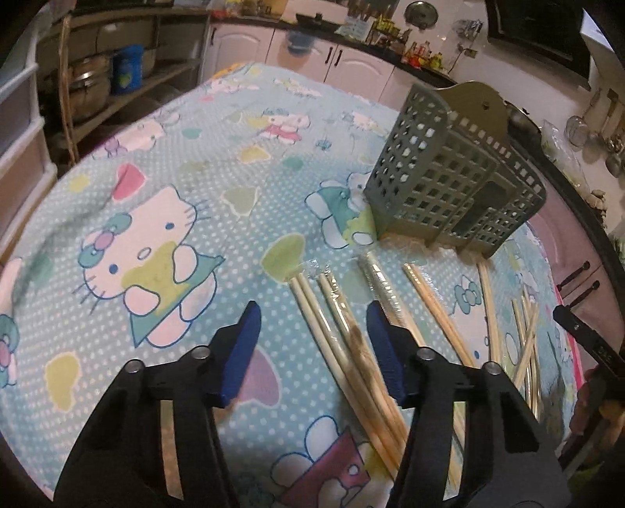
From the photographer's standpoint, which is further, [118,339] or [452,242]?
[452,242]

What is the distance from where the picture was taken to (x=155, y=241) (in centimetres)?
13.2

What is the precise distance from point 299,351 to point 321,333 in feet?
0.056

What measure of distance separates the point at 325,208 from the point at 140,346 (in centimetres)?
16.4

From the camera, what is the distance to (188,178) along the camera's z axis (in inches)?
6.80

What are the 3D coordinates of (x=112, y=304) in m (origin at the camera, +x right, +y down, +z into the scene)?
(-0.114, 0.031, 0.100)

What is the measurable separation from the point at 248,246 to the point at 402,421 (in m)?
0.145

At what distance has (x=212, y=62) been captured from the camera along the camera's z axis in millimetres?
1100

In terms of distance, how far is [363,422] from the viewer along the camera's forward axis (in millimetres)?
103

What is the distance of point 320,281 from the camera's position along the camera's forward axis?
15.2 cm

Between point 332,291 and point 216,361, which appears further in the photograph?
point 332,291

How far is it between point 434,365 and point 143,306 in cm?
14.1

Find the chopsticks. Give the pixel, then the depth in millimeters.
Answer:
[355,342], 131 millimeters

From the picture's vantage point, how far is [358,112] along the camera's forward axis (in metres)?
0.419

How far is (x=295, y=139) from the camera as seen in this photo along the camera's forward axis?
26.3 centimetres

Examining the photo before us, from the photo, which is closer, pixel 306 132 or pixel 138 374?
pixel 138 374

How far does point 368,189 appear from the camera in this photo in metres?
0.229

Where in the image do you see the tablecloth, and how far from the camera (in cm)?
(156, 219), 14.2 cm

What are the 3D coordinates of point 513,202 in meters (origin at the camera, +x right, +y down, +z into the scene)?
(0.196, -0.046, 0.170)

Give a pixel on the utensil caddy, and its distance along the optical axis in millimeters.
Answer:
(457, 172), 150 millimeters
